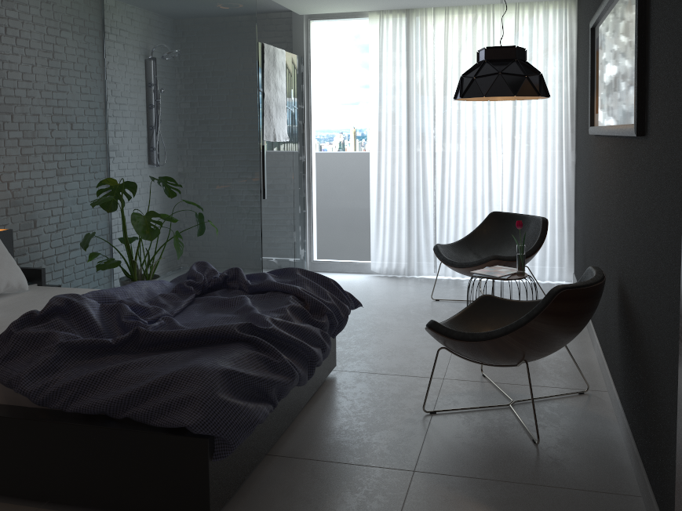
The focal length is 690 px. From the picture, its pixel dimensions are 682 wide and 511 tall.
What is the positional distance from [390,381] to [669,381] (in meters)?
1.86

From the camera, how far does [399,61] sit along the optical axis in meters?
6.25

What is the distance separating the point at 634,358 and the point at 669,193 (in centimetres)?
96

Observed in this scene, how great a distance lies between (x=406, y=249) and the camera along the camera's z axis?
21.5ft

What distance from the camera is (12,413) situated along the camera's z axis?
2649 millimetres

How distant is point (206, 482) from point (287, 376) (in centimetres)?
53

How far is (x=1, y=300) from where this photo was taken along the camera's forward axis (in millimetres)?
3969

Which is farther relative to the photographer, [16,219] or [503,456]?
[16,219]

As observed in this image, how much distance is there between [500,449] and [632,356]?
2.24 feet

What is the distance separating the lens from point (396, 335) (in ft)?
15.6

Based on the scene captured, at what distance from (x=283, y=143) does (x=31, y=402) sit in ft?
12.5

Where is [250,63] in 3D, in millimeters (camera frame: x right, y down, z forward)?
(-727, -1540, 5455)

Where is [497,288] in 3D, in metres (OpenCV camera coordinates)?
(1.36, 0.28, 6.09)

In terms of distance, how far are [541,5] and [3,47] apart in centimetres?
433

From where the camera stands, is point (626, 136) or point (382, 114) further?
point (382, 114)

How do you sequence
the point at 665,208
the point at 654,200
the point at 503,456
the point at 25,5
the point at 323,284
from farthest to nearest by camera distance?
the point at 25,5 → the point at 323,284 → the point at 503,456 → the point at 654,200 → the point at 665,208

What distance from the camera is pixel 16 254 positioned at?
4.94 m

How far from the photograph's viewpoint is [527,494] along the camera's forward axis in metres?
2.70

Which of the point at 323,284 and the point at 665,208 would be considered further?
the point at 323,284

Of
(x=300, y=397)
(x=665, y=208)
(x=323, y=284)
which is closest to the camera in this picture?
(x=665, y=208)

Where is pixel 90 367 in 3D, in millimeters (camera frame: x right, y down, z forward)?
(-963, 426, 2726)

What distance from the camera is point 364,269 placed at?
6.76 metres

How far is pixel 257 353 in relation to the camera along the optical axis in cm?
276
